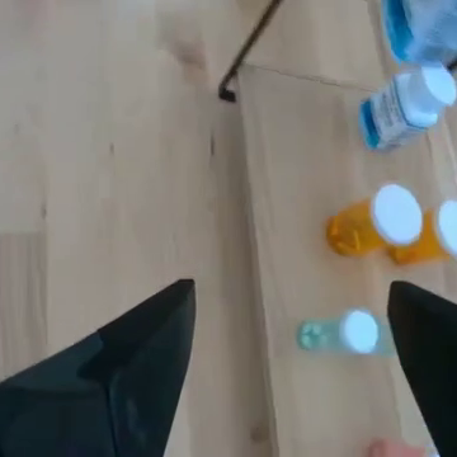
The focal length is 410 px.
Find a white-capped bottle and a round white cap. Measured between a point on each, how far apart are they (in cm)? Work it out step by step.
White-capped bottle: pixel (401, 112), depth ≈ 35.3 cm
Round white cap: pixel (395, 207), depth ≈ 29.9 cm
Difference in the image plane ≈ 8.8 cm
Depth difference = 35.3 - 29.9 = 5.4 cm
Total distance = √(difference in the image plane² + depth difference²) = √(8.8² + 5.4²) = 10.3 cm
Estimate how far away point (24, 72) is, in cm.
32.5
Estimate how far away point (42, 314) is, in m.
0.284
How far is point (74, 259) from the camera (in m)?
0.302
